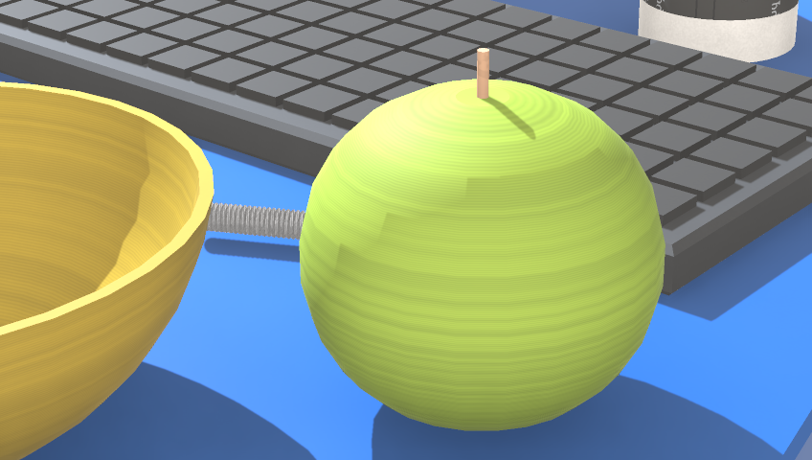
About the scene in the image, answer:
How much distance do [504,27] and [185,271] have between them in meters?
0.245

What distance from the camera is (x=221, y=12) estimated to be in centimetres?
61.6

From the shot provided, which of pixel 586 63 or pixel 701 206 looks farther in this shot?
pixel 586 63

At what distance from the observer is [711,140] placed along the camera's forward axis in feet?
1.706

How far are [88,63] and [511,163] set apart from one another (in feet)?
0.809

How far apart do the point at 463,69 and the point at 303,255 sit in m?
0.182

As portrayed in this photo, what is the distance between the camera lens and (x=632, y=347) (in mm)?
390

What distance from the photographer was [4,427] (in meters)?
0.355

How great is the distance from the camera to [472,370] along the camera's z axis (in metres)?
0.373

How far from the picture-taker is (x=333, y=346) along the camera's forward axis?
39.1 cm

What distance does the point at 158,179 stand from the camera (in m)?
0.429

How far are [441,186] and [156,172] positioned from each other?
0.088m

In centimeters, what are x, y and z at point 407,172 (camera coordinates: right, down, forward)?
(0.0, -1.1, 37.3)

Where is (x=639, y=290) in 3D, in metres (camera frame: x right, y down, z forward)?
(0.048, 0.012, 0.382)

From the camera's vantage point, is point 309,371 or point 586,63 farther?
point 586,63

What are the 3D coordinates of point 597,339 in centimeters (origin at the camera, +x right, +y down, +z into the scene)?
(3.8, 2.2, 37.6)

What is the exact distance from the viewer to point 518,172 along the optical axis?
370 millimetres

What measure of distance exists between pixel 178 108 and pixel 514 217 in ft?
0.709

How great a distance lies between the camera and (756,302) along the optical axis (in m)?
0.461

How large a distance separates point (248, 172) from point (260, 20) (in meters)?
0.088

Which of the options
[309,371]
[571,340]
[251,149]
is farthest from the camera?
[251,149]

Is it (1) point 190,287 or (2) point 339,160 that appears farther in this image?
(1) point 190,287

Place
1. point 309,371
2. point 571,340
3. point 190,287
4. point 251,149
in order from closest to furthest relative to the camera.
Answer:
point 571,340, point 309,371, point 190,287, point 251,149
